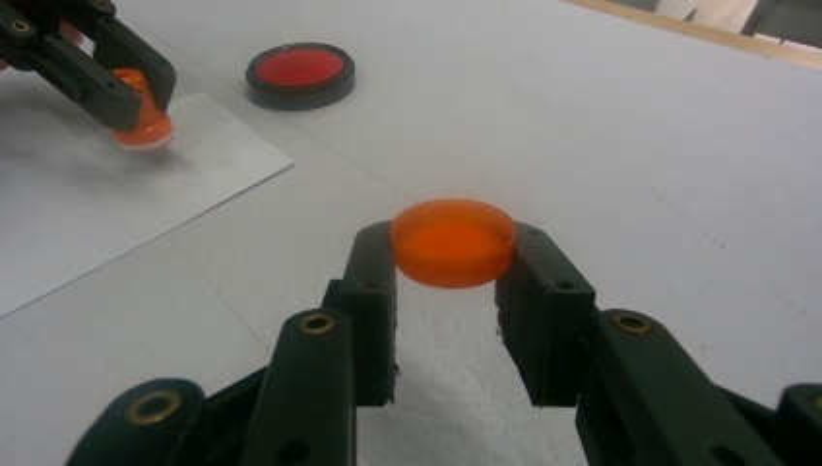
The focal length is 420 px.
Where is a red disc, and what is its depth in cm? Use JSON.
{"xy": [301, 66], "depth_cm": 27.0}
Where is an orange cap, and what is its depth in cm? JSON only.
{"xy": [152, 134], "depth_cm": 19.7}
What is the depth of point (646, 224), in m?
0.190
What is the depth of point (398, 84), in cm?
27.8
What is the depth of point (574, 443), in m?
0.126
